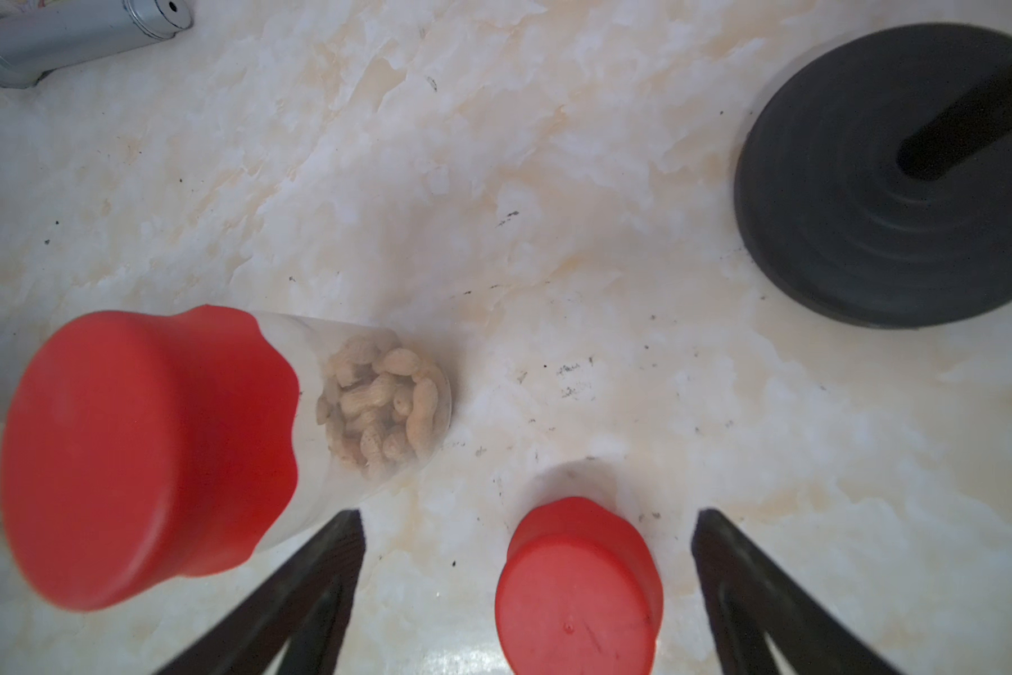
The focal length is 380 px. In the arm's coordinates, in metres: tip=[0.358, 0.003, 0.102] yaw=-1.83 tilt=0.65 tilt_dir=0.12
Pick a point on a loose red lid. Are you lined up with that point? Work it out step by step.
Loose red lid: at (579, 589)
Going straight down, the gripper lands at: (581, 462)
Gap right in the image ≈ 0.004 m
Gap up in the image ≈ -0.037 m
Image right, in the arm's axes = (cos(yaw), sin(yaw)) = (cos(-1.83), sin(-1.83)) = (-0.256, -0.967)
Image up, in the arm's axes = (-sin(yaw), cos(yaw)) = (0.967, -0.256)
Move = gap right * image right + gap up * image up = 0.004 * (-0.256, -0.967) + (-0.037) * (0.967, -0.256) = (-0.037, 0.006) m
Target = tip + move = (0.358, 0.003) + (-0.037, 0.006) = (0.321, 0.009) m
Distance to move = sqrt((-0.037)^2 + 0.006^2) = 0.037 m
Lined up (within 0.02 m)? 0.037 >= 0.02, so no
